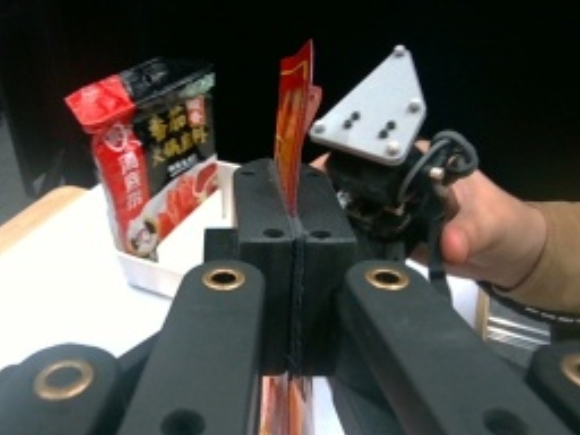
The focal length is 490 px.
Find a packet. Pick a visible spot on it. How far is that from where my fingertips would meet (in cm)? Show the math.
Where the fingertips would meet: at (266, 198), depth: about 10.8 cm
Packet: at (143, 109), depth: about 44.5 cm
Ahead = object depth - fingertip depth = 44.5 - 10.8 = 33.7 cm
Right of the fingertips: about -9.6 cm
Down from the fingertips: about -9.5 cm
Straight-line distance = sqrt(ahead^2 + right^2 + down^2) = sqrt(33.7^2 + (-9.6)^2 + (-9.5)^2) = 36.3 cm
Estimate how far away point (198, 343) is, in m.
0.063
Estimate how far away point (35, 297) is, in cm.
51.1
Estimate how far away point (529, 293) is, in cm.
34.0
